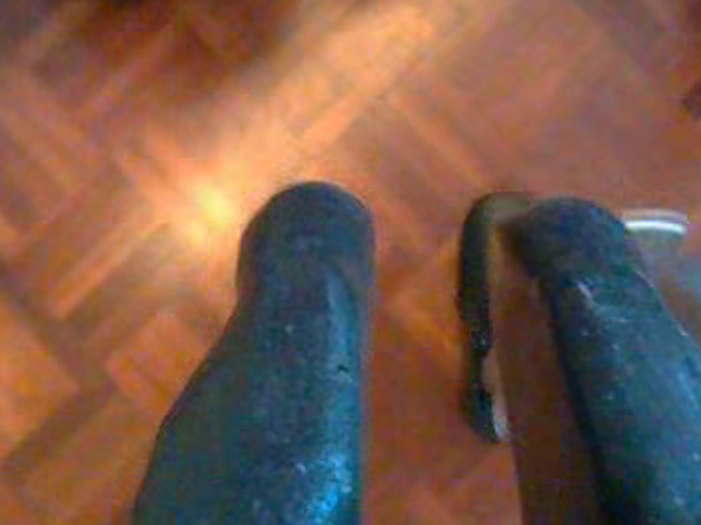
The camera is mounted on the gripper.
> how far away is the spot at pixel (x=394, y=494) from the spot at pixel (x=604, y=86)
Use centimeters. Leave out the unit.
36.8
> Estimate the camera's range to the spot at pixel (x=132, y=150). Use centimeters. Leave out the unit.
66.0
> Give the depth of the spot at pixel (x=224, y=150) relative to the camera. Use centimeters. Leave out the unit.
65.5
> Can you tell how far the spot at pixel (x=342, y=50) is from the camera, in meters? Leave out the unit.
0.644
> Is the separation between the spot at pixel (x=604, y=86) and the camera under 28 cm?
no
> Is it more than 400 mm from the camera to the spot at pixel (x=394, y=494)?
yes
